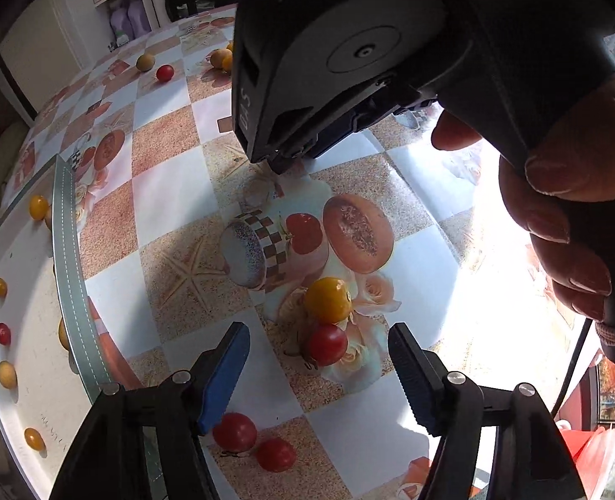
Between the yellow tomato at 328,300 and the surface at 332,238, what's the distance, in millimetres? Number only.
45
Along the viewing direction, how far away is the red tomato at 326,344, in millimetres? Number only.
116
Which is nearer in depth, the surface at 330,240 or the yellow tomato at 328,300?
yellow tomato at 328,300
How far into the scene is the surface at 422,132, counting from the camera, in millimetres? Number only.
189
